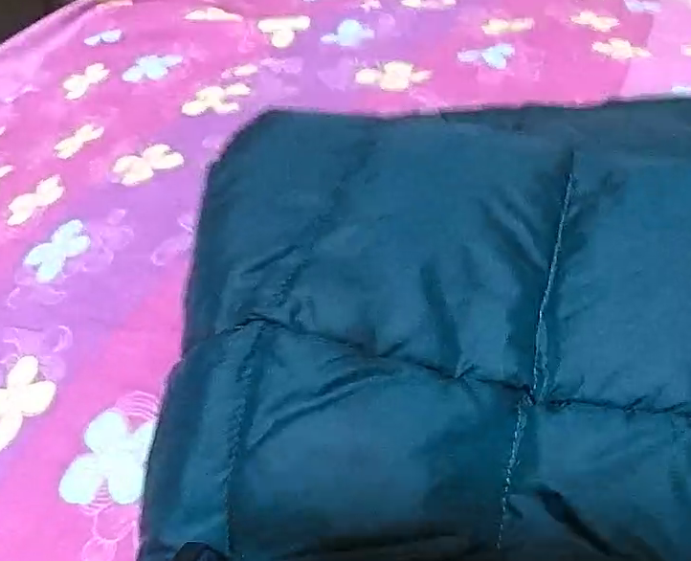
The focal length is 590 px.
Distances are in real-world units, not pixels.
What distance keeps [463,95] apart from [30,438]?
0.26 meters

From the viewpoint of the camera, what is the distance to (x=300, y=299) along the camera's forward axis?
12.7cm

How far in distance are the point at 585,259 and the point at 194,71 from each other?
1.109 feet

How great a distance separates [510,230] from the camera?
141 mm

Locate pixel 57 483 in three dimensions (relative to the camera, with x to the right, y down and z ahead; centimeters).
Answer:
(-9.4, 5.8, 16.4)

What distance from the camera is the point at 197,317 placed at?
5.17 inches

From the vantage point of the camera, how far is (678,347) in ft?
0.38

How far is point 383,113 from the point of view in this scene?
0.30 metres

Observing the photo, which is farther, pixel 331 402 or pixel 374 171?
pixel 374 171

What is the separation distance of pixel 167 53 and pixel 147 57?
1.5cm

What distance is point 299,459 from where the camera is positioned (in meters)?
0.11

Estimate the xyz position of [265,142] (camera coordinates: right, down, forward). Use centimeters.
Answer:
(-2.5, -4.2, 17.3)

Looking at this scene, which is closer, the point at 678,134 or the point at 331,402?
the point at 331,402

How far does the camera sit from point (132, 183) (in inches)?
11.44

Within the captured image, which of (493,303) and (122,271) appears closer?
(493,303)

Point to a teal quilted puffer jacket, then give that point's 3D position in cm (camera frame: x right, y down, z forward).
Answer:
(645, 346), at (6.5, 1.3, 11.6)

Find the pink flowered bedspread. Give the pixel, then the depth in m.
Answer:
(23,269), 0.256 m

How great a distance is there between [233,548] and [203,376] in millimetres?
35

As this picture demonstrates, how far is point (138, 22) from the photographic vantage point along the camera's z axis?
18.17 inches
